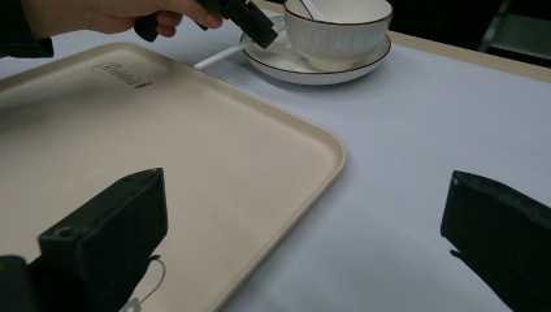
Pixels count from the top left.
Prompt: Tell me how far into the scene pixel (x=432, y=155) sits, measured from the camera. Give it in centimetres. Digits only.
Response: 24.1

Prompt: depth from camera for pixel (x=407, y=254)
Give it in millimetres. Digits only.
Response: 179

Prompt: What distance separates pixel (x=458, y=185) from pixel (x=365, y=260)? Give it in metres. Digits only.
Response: 0.115

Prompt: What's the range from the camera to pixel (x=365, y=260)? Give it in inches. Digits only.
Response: 7.0

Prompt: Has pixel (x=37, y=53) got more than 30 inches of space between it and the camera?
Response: nope

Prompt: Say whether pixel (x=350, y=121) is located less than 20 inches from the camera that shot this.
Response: yep

